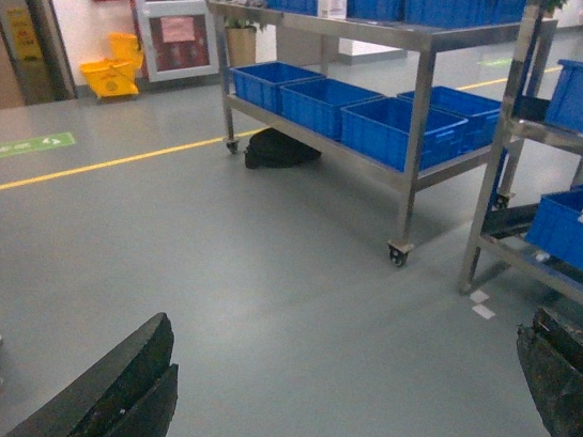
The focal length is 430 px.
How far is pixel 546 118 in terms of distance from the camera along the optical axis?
1186mm

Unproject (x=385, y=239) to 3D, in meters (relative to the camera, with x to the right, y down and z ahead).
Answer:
(0.412, 0.095, 1.885)

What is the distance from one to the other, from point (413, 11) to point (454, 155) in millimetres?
578

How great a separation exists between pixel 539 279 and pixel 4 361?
1.645 metres

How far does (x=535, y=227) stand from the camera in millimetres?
1366

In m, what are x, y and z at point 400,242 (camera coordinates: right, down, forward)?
(0.424, 0.092, 1.668)

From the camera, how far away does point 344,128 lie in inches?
71.10

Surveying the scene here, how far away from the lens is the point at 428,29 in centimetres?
146.8

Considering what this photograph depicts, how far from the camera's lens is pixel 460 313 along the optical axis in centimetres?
148.8

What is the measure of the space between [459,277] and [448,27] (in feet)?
2.990

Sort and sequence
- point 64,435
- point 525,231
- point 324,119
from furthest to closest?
point 324,119, point 525,231, point 64,435

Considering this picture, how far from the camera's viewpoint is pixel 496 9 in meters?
1.497

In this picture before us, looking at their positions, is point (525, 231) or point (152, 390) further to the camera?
point (525, 231)

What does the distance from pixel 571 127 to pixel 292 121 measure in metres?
1.259

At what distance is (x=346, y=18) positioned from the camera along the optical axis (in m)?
1.771

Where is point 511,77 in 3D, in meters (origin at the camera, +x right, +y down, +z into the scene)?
(0.616, -0.396, 1.181)

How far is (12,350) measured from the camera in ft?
4.582

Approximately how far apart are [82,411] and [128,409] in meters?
0.014

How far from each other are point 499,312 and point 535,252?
24.5cm

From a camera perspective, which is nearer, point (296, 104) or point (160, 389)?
point (160, 389)

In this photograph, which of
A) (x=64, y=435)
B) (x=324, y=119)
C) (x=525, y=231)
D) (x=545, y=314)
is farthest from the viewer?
(x=324, y=119)

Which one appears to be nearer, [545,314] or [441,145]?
[545,314]

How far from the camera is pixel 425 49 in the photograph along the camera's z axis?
4.315ft
